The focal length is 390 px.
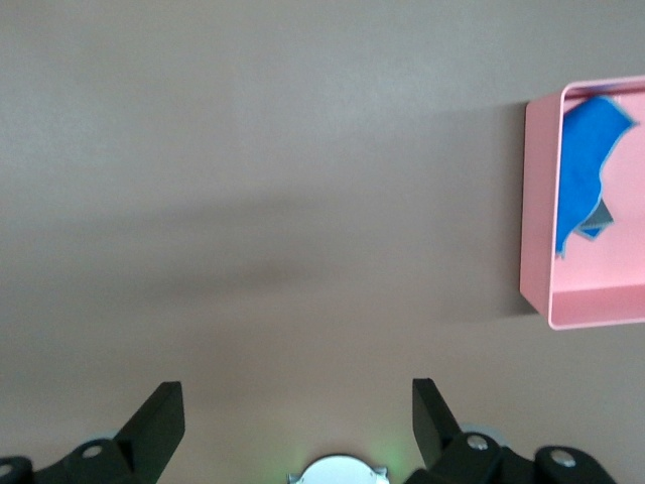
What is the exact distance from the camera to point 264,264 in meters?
0.614

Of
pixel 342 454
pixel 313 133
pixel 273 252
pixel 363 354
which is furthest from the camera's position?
pixel 342 454

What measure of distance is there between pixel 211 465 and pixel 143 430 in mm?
707

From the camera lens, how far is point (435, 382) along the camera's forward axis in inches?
26.36

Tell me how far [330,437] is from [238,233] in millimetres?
401

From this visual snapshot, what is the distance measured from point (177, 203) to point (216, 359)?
10.55 inches

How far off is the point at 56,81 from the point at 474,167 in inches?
24.15

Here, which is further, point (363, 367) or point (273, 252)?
point (363, 367)

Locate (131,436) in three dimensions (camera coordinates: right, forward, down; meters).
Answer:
(-0.057, 0.114, 0.057)

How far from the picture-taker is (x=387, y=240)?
0.606 meters

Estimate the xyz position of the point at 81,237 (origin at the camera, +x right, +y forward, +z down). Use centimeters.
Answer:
(-37.9, 60.2, -1.0)

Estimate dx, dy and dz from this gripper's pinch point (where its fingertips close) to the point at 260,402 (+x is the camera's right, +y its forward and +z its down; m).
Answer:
(-0.102, 0.514, 0.218)

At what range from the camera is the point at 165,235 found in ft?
1.974

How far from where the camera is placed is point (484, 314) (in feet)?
2.095

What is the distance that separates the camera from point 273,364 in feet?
2.162

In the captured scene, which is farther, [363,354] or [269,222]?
[363,354]

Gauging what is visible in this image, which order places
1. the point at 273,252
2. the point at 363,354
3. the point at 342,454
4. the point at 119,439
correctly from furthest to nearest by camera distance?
1. the point at 342,454
2. the point at 363,354
3. the point at 273,252
4. the point at 119,439

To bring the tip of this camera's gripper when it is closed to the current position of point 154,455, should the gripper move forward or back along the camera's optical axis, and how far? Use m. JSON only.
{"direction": "back", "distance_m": 0.039}

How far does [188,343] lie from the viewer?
0.648 m

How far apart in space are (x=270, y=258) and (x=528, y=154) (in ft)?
1.352

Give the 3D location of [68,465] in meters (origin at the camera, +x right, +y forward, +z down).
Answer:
(-0.066, 0.099, 0.057)

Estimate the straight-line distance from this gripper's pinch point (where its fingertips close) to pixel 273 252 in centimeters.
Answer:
45.3

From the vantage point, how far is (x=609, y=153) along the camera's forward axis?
565 mm

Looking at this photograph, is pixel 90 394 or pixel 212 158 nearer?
pixel 212 158

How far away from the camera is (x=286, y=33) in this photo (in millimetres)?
532

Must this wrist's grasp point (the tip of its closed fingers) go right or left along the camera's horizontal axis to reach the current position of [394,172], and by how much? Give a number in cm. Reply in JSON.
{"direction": "right", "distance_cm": 11.4}

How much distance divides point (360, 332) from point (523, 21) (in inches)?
20.17
